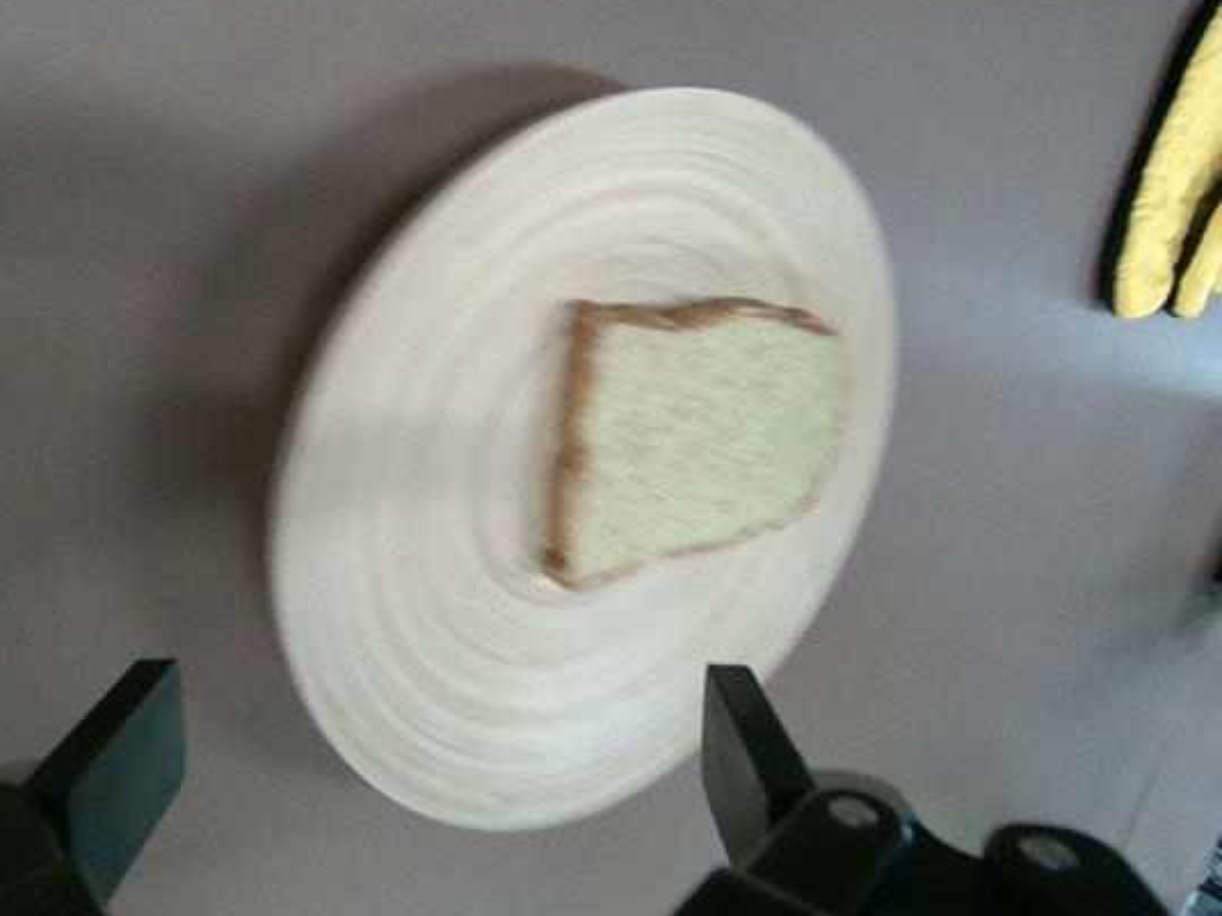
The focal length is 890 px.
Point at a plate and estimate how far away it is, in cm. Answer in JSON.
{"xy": [448, 510], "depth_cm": 33.1}
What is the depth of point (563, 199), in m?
0.30
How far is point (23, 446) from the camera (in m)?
0.26
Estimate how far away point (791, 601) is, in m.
0.46
